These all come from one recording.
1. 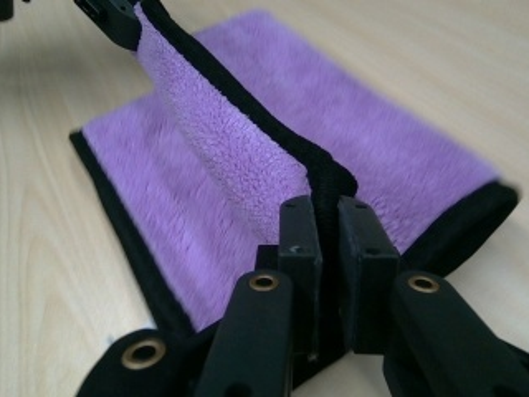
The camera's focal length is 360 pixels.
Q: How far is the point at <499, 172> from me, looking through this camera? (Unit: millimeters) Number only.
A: 174
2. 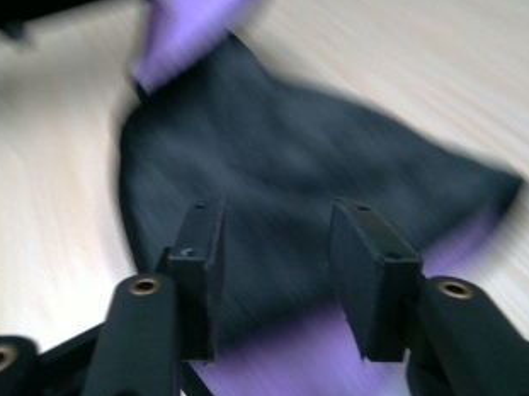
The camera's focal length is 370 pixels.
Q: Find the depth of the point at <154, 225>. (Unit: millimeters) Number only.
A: 207
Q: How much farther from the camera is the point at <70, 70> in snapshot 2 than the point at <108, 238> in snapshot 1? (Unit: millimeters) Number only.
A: 135
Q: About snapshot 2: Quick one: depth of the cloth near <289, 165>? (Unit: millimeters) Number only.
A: 230
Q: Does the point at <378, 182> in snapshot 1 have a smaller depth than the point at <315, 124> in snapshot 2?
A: yes
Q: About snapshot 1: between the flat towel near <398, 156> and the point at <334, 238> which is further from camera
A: flat towel near <398, 156>
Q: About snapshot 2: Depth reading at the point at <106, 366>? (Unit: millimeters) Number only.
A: 50
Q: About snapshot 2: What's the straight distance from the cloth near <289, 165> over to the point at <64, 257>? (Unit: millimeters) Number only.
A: 142
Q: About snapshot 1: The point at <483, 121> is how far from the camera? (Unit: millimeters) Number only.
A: 197
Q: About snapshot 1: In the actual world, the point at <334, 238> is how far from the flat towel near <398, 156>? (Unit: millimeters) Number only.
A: 96
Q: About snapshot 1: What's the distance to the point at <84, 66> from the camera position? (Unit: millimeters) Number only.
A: 302
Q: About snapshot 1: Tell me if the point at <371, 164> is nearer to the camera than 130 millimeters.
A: no
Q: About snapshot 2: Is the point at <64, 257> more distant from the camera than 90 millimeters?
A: yes
